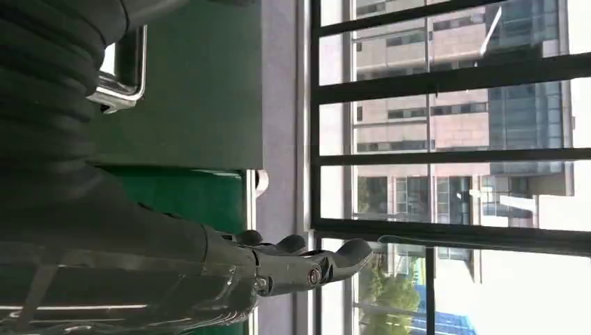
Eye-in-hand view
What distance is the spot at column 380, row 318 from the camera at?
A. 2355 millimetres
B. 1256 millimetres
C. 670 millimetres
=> A
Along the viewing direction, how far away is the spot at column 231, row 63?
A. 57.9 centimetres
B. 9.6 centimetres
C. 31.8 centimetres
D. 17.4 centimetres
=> A
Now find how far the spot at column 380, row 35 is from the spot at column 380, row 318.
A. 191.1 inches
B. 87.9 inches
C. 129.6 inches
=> B
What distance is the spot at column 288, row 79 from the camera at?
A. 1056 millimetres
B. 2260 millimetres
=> B
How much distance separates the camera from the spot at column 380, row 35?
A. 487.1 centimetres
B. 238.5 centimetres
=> B
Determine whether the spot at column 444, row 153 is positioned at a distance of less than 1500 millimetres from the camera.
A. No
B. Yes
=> A
